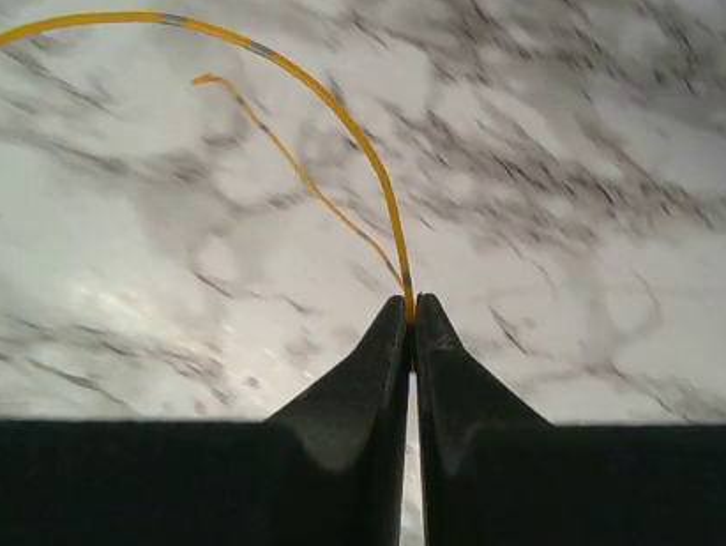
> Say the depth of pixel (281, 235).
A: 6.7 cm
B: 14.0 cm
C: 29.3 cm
C
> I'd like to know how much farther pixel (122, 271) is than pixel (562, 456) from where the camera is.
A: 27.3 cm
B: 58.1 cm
A
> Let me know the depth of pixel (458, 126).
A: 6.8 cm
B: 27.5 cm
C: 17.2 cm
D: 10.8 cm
B
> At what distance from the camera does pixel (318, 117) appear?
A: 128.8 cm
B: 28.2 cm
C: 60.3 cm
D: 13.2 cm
B
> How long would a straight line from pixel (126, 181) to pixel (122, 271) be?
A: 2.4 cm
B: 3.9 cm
B
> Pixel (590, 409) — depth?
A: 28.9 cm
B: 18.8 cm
A
